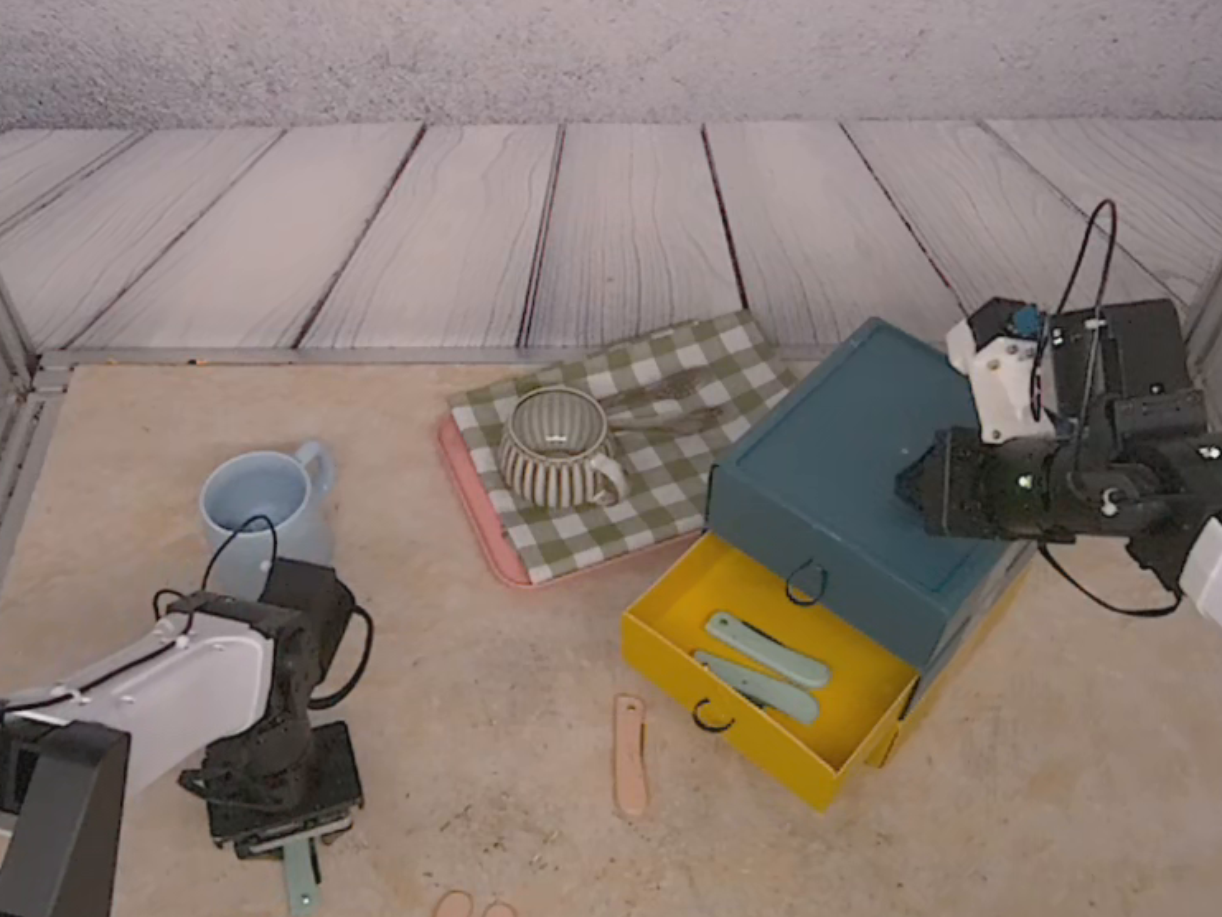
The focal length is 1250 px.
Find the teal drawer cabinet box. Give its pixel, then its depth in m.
(853, 541), 0.812 m
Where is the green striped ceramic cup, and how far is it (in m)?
(554, 456), 1.060 m
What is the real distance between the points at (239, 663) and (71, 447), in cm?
61.0
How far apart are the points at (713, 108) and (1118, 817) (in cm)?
64.9
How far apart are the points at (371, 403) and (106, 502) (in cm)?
26.0
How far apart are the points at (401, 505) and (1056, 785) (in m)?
0.581
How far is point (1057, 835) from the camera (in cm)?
91.6
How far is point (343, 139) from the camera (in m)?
1.095
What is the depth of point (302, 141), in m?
1.090
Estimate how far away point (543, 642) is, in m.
1.022
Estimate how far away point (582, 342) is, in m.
1.272
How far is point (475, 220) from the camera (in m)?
1.151
